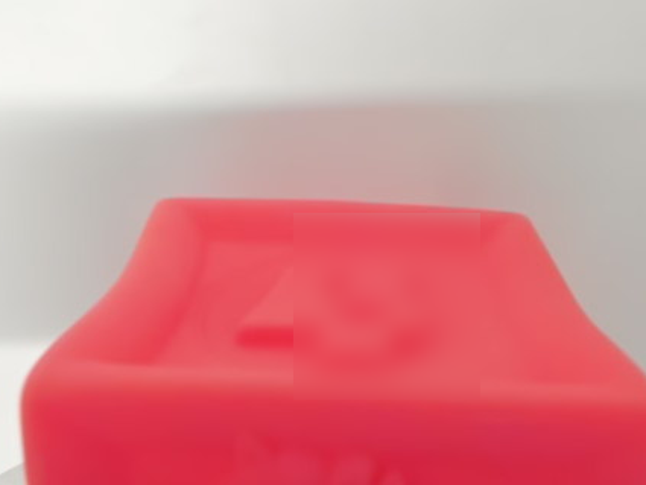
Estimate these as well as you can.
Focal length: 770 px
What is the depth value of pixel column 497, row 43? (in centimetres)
It's about 12.3 cm away.

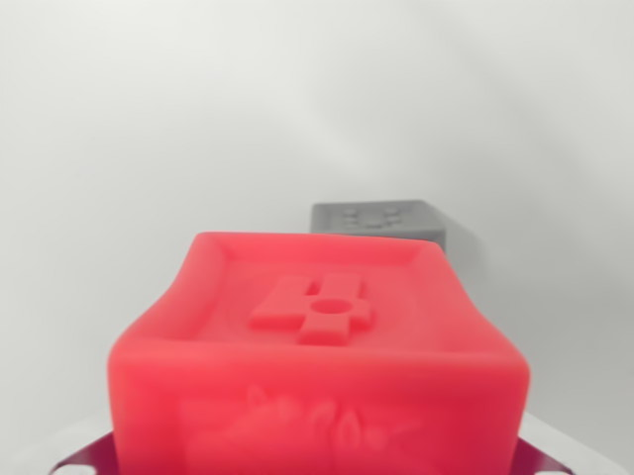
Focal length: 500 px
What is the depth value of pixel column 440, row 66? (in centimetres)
It's about 22.9 cm away.

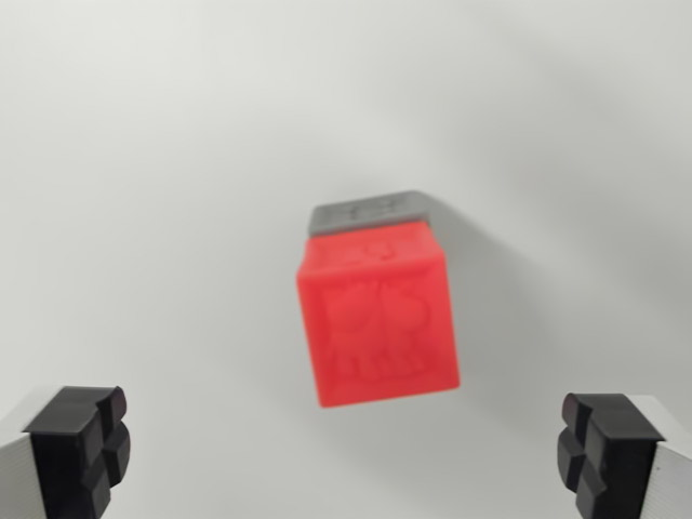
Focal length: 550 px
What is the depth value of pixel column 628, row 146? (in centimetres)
It's about 28.2 cm away.

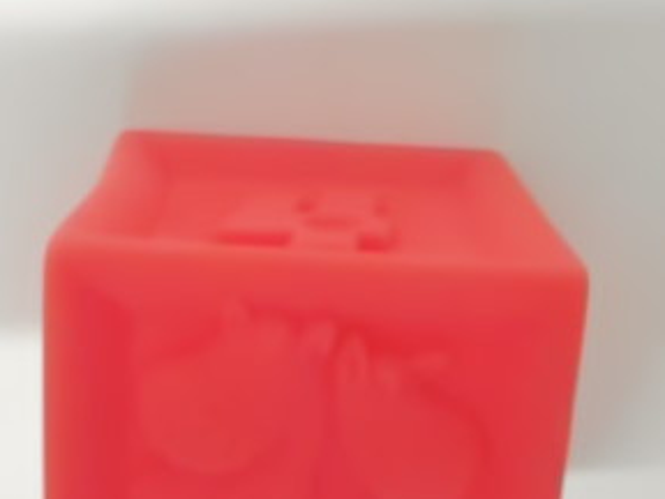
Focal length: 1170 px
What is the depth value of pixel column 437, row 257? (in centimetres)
It's about 11.9 cm away.

